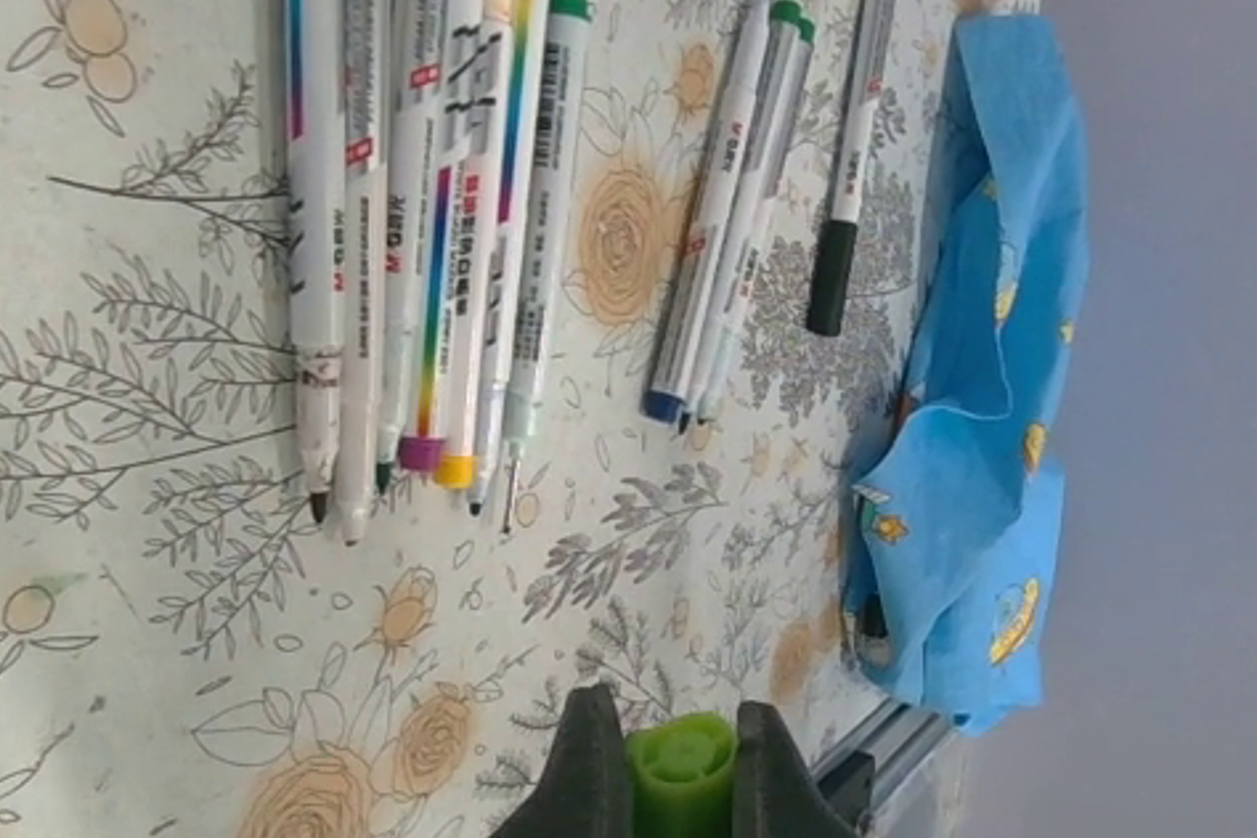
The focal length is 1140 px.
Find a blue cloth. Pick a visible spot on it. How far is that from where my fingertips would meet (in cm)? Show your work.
Where the fingertips would meet: pixel (694, 718), depth ≈ 14.9 cm
Blue cloth: pixel (974, 377), depth ≈ 51.3 cm
Forward = object depth - fingertip depth = 51.3 - 14.9 = 36.4 cm
Right of the fingertips ≈ 12.0 cm
Down from the fingertips ≈ -10.7 cm
Total distance = √(forward² + right² + down²) = √(36.4² + 12.0² + (-10.7)²) = 39.8 cm
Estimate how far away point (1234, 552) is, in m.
0.658
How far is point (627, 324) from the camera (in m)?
0.321
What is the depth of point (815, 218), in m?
0.411
